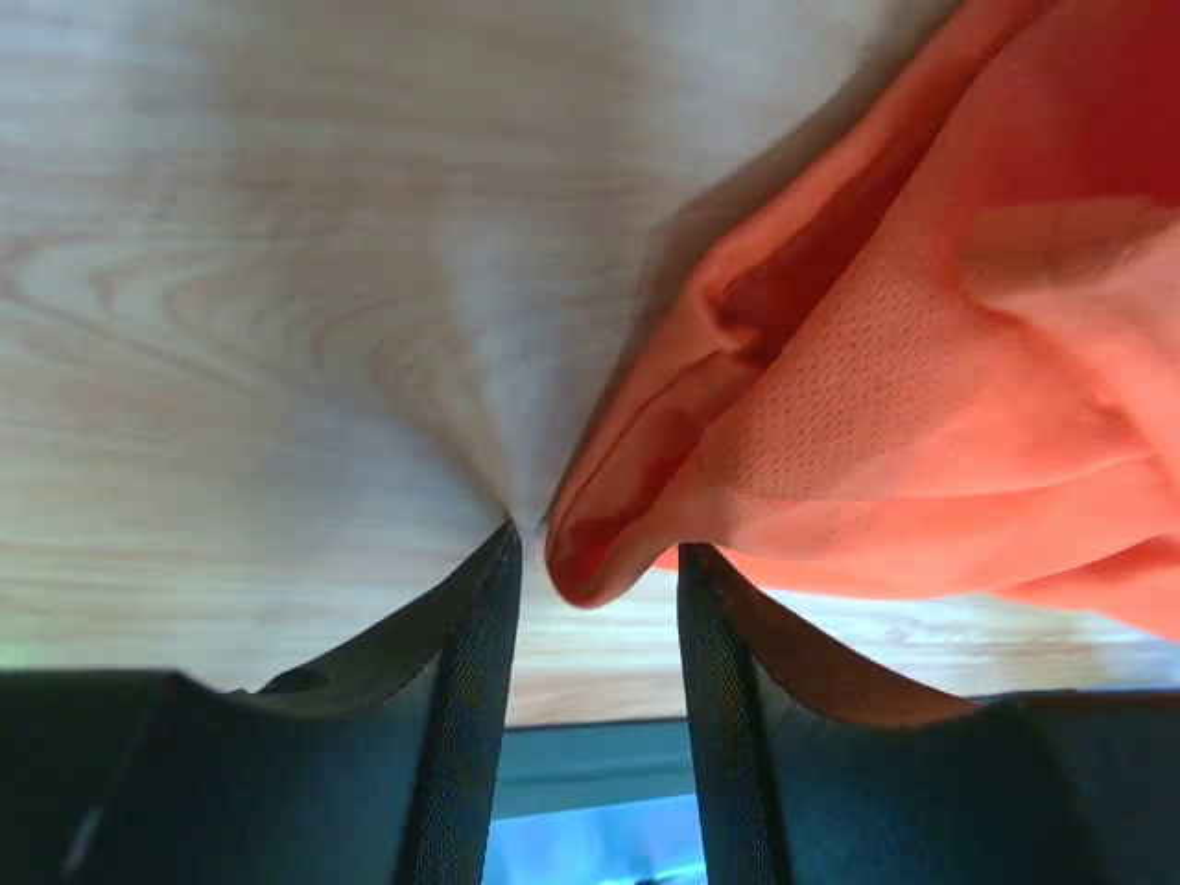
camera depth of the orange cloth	10.2 cm
